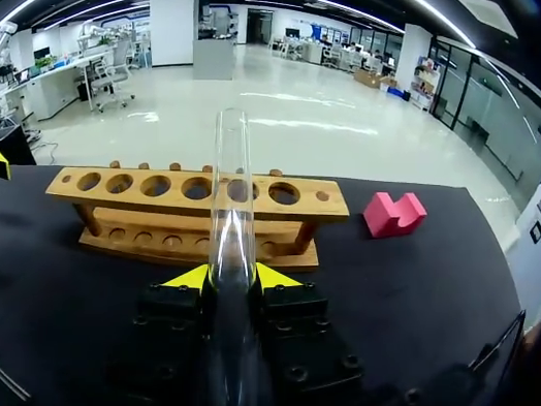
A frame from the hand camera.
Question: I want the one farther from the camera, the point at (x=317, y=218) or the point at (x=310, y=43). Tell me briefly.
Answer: The point at (x=310, y=43) is the farther one.

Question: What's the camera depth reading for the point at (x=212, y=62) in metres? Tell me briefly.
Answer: 2.93 m, roughly.

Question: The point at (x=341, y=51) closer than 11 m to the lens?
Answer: yes

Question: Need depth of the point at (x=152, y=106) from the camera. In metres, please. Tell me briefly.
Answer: It's roughly 2.19 m from the lens.

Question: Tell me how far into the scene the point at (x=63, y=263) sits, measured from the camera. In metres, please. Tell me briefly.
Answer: 0.14 m from the camera.

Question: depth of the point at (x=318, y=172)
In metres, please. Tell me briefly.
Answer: The camera is 1.75 m from the point at (x=318, y=172).

